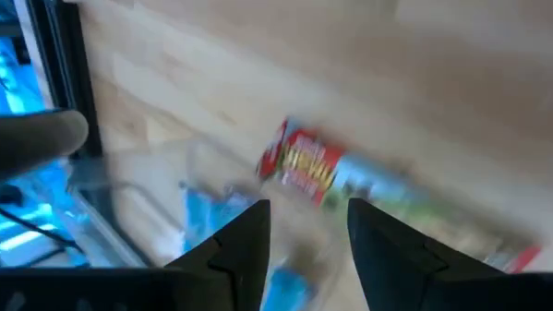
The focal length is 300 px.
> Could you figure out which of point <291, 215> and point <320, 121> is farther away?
I think point <291, 215>.
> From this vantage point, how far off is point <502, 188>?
Depth: 10.9 cm.
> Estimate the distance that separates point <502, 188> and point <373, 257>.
approx 6.7 cm
